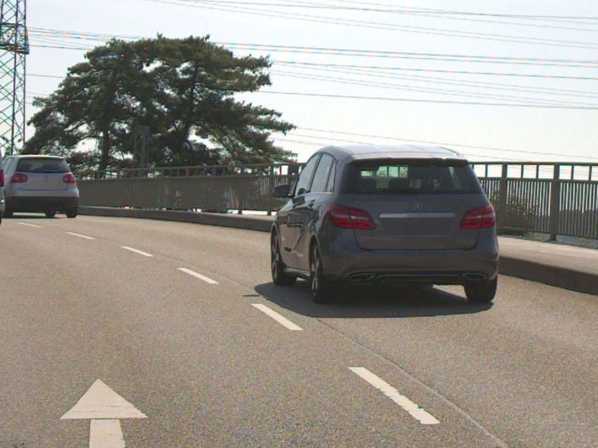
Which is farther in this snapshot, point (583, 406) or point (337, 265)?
point (337, 265)

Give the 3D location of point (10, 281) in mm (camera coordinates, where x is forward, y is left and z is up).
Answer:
(23221, 3147, -630)

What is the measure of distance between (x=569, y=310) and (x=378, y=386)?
6614 mm

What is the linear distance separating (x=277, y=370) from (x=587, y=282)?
28.1 feet

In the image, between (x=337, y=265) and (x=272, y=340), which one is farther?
(x=337, y=265)

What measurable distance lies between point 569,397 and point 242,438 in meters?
2.82

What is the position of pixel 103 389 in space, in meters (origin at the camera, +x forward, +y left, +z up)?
(13.36, 1.22, -1.03)

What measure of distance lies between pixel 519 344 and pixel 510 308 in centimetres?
345

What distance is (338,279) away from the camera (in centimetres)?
2034

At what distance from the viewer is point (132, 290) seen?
875 inches

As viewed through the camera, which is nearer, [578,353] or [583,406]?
[583,406]

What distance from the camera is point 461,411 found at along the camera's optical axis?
40.4 ft

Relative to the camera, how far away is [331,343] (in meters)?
16.5

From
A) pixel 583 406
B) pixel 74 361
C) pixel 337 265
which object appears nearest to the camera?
pixel 583 406

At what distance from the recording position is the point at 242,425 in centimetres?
1165

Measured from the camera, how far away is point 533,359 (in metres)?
15.4

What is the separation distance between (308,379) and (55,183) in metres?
34.8

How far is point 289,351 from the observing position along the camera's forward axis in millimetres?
15906

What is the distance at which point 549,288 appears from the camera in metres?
22.6

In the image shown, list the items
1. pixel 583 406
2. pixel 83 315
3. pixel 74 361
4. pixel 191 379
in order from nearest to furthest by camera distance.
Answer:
pixel 583 406 → pixel 191 379 → pixel 74 361 → pixel 83 315

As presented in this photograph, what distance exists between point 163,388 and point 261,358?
79.3 inches

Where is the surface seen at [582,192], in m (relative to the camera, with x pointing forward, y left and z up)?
(32.63, -4.32, 0.47)

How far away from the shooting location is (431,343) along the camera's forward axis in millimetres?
16645
